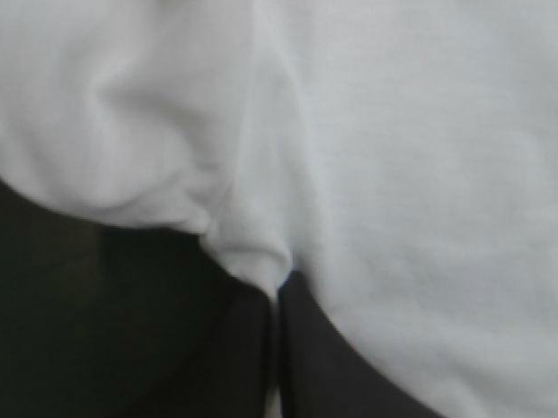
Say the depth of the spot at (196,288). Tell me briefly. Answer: The estimated depth of the spot at (196,288) from the camera is 12.3 cm.
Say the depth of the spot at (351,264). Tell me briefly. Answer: The estimated depth of the spot at (351,264) from the camera is 12.0 cm.
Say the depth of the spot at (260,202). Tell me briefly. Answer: The estimated depth of the spot at (260,202) from the camera is 11.3 cm.
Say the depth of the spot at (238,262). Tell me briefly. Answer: The estimated depth of the spot at (238,262) from the camera is 11.5 cm.
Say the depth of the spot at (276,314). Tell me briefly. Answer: The estimated depth of the spot at (276,314) from the camera is 10.6 cm.
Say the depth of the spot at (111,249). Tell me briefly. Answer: The estimated depth of the spot at (111,249) from the camera is 11.9 cm.
